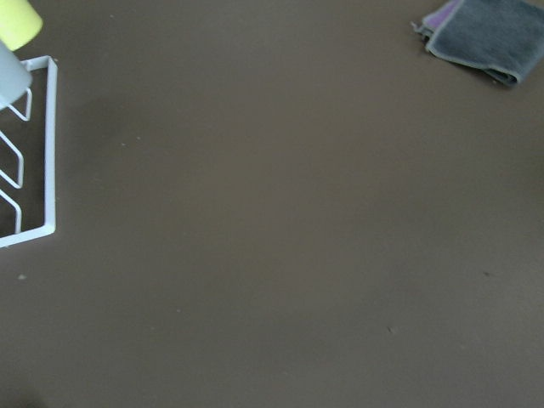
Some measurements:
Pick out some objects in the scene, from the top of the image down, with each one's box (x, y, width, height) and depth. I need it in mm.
- yellow cup: [0, 0, 42, 51], 354 mm
- gray cloth: [426, 0, 118, 86], 429 mm
- white cup: [0, 42, 32, 68], 318 mm
- white wire rack: [0, 56, 58, 191], 364 mm

